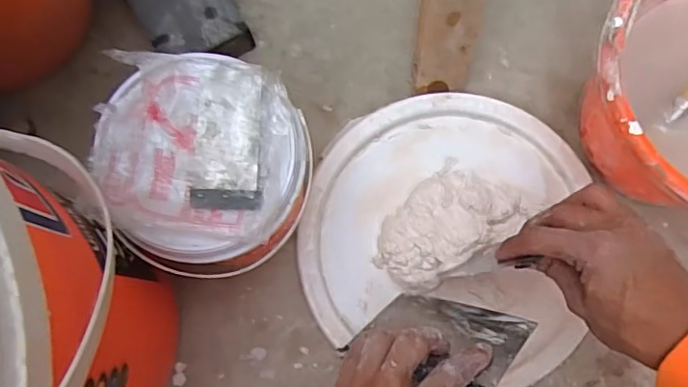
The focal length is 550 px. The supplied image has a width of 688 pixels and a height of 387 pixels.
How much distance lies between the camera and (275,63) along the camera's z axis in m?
0.590

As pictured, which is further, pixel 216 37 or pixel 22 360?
pixel 216 37

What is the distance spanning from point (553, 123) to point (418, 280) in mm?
218

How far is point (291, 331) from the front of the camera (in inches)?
21.37

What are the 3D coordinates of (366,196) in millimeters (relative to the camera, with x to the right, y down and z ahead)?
(21, 4, 564)

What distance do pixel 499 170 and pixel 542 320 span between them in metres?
0.155

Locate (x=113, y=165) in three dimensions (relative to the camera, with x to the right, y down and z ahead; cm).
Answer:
(-16.8, -2.0, 39.6)

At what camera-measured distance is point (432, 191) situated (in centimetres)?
54.9

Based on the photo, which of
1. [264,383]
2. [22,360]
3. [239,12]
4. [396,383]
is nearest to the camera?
[22,360]

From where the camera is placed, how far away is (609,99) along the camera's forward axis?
42.9 cm

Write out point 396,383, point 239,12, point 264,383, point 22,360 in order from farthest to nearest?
1. point 239,12
2. point 264,383
3. point 396,383
4. point 22,360

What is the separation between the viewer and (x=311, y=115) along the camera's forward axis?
581 mm

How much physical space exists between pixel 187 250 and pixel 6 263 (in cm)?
19.1

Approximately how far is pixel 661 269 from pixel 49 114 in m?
0.564

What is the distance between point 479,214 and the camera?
1.794 ft

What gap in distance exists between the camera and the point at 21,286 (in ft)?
0.662

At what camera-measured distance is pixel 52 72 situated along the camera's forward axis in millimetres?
564

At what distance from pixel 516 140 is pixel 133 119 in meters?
0.369

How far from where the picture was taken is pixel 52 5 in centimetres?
51.1

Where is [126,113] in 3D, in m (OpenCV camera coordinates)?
(-0.162, -0.059, 0.407)

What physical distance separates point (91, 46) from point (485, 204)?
0.434 meters

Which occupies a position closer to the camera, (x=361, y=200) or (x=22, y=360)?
(x=22, y=360)
